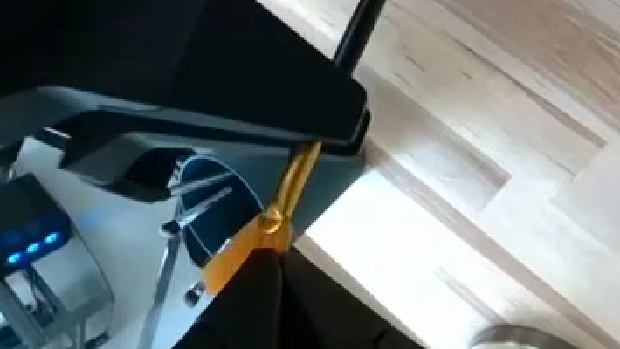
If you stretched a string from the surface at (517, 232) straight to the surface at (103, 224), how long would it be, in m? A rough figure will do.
2.93
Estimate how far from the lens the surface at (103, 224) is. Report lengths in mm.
2977
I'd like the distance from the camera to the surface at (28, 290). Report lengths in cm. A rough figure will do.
296
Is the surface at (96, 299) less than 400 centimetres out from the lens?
yes
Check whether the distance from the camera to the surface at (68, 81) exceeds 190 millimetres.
no
